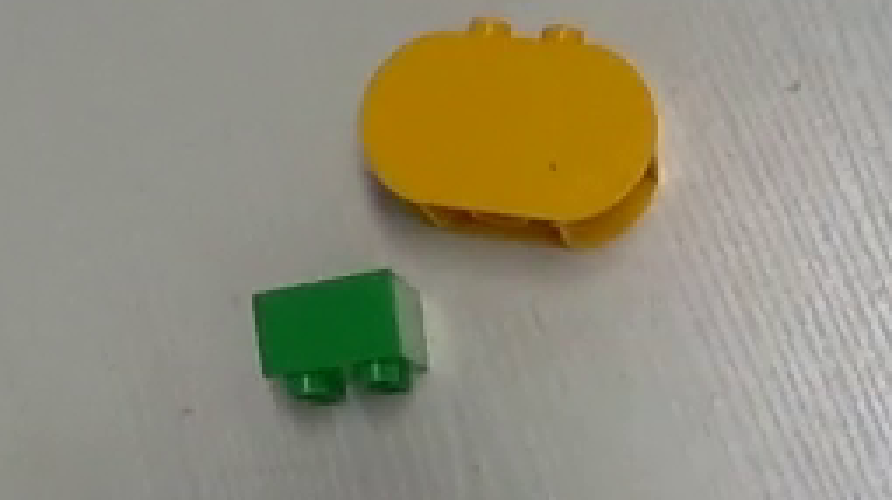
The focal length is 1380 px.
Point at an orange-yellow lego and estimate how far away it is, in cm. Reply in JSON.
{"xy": [515, 138], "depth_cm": 28.9}
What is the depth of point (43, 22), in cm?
36.1
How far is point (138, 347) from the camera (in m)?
0.343
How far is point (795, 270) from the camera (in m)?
0.300
